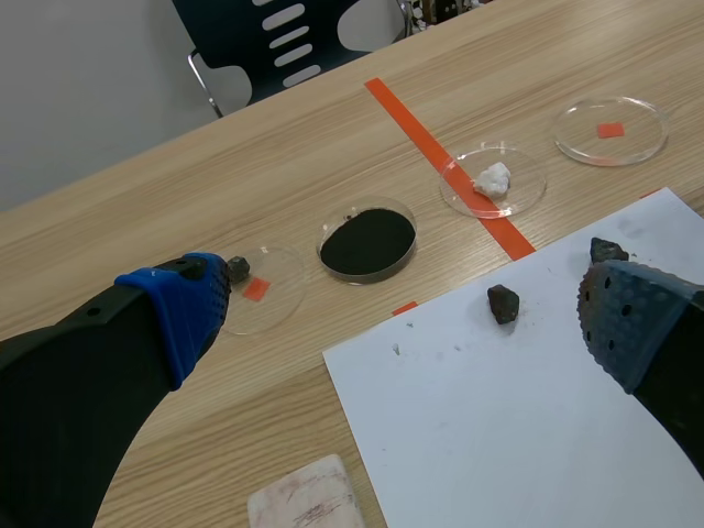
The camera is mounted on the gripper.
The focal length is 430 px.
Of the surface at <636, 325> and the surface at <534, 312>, the surface at <636, 325> is higher.
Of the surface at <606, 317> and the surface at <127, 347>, the surface at <606, 317> is lower.
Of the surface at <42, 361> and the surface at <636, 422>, the surface at <636, 422> is lower.
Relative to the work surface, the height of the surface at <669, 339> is 20.1 centimetres.
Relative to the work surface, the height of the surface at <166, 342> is 21.2 centimetres.
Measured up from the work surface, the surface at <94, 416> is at 22.3 centimetres.
